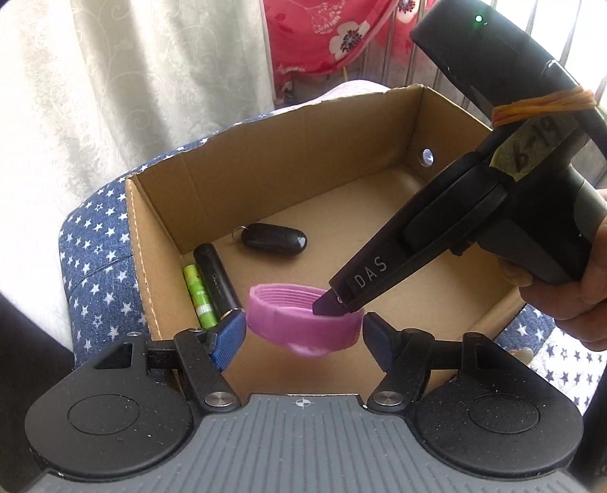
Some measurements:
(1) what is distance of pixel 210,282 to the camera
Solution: 23.0 centimetres
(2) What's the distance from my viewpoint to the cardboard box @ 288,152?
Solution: 24.3 centimetres
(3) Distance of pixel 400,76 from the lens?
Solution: 107.1 centimetres
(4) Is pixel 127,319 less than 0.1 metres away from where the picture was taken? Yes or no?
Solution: No
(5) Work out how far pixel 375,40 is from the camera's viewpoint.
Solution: 102.9 centimetres
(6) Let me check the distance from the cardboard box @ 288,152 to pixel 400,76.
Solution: 117.6 centimetres
